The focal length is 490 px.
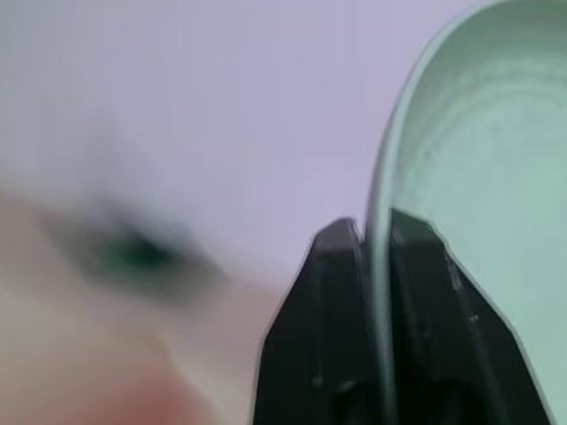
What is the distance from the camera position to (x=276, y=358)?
0.205ft

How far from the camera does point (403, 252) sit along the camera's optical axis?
7.2cm

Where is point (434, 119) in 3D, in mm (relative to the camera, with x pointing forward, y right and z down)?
(119, 37, -23)

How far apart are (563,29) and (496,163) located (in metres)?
0.048

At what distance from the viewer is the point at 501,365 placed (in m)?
0.061

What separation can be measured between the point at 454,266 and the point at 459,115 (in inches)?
2.58

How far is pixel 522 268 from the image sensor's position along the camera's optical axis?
12.5 cm

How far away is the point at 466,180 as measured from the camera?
0.124 meters

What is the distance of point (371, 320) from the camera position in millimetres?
69

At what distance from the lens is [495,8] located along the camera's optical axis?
4.76 inches

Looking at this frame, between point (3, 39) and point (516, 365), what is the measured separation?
3.039 feet

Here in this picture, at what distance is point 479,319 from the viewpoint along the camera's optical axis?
0.211ft

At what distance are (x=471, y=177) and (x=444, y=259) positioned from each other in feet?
0.202

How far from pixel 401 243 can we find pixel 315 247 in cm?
1.3

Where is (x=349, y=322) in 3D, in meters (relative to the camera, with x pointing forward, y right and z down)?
(0.064, 0.009, 0.014)

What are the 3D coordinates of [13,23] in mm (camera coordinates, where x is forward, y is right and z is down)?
(792, -427, -300)

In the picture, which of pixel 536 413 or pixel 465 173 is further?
pixel 465 173

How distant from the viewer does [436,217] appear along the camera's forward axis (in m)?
0.118

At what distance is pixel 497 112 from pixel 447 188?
0.096 ft
